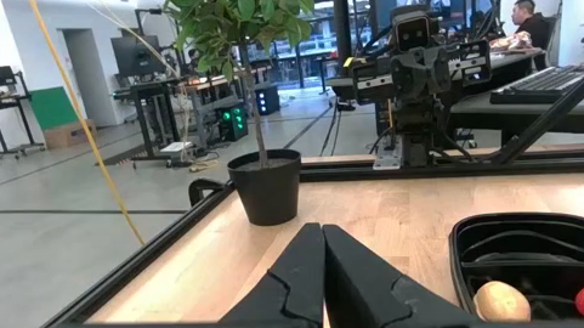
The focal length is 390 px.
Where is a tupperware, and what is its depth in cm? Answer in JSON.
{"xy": [539, 236], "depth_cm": 41.0}
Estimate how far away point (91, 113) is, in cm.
640.9
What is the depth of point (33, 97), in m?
6.031
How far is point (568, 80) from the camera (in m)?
0.919
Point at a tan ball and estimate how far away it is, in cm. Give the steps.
Position in the image: (500, 301)
Edges: (472, 300), (528, 301)
Size in pixels = √((528 - 472)² + (301 - 300)²) = 56 px
Physical size ≈ 4.4 cm
Distance = focal length × physical size / size in pixels = 390 × 4.4 / 56 = 30.6 cm
